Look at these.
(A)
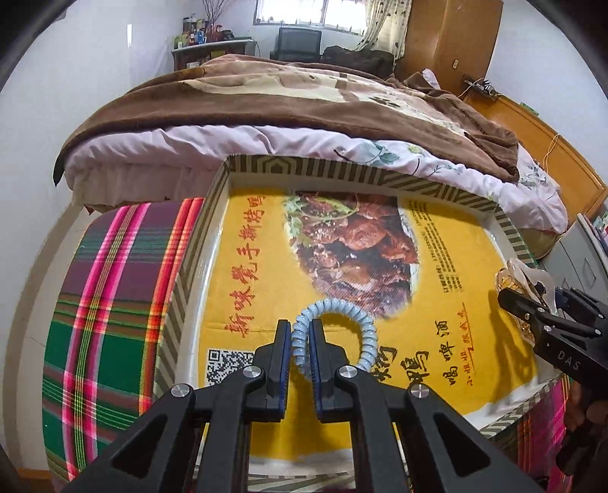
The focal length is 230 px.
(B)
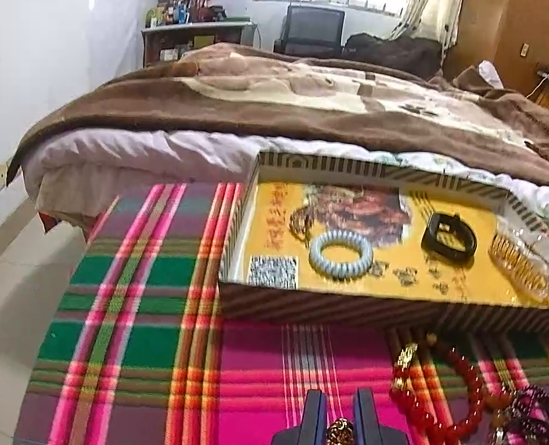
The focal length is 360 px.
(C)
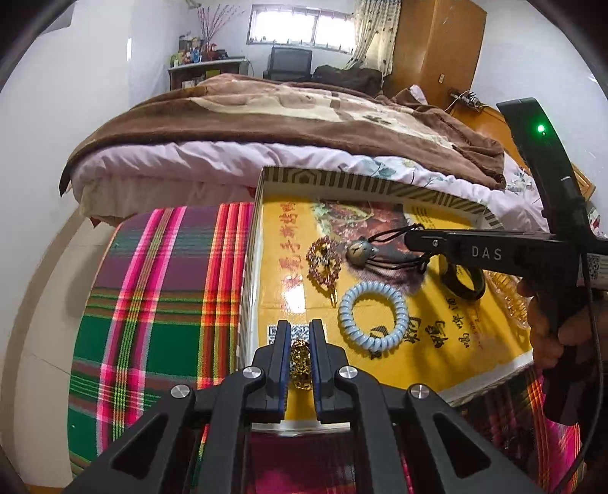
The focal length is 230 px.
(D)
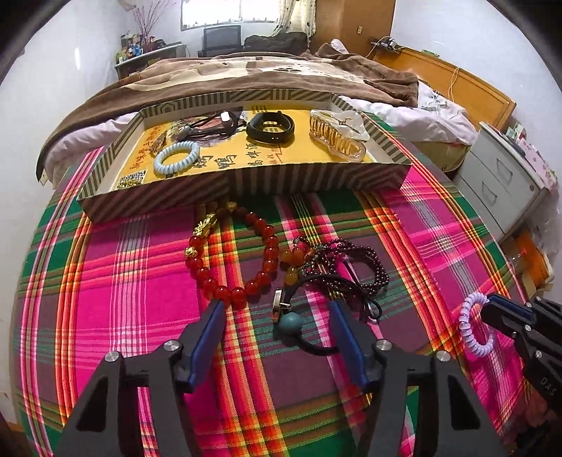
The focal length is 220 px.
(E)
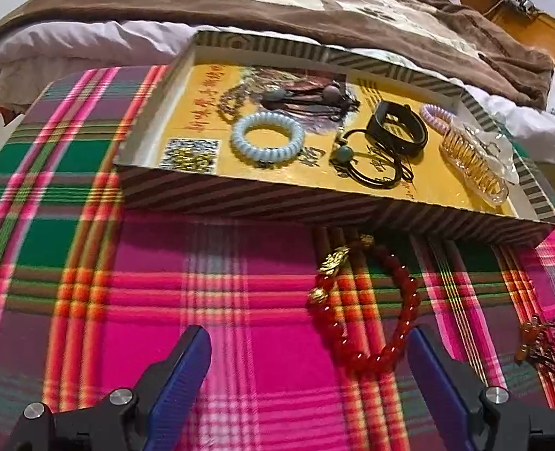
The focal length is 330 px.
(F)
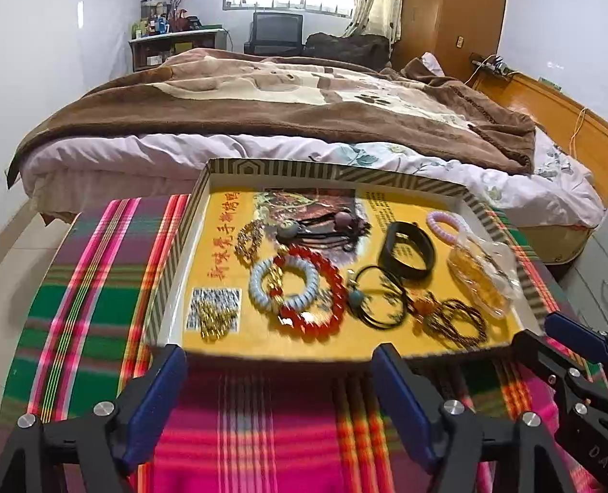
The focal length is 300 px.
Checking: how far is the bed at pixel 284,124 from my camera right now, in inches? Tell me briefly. The bed at pixel 284,124 sits about 24.2 inches away.
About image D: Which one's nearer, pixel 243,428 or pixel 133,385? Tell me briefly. It looks like pixel 133,385 is nearer.
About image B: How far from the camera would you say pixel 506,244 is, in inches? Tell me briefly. Roughly 11.5 inches.
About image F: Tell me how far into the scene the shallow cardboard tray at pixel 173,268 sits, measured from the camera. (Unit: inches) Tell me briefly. Looks like 8.1 inches.
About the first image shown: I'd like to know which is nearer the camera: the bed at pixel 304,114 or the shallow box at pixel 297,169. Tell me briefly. Looks like the shallow box.
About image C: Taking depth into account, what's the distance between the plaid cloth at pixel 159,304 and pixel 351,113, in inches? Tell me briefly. Roughly 40.3 inches.
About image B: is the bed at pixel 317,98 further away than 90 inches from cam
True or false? false
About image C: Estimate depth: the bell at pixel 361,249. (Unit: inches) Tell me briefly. Depth: 7.4 inches.
